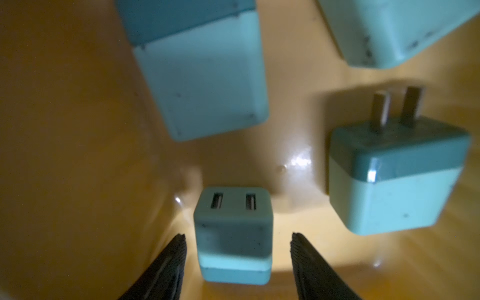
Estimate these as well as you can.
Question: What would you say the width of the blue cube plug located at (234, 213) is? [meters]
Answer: 0.038 meters

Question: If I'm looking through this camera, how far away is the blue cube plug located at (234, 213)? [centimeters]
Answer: 8.3 centimeters

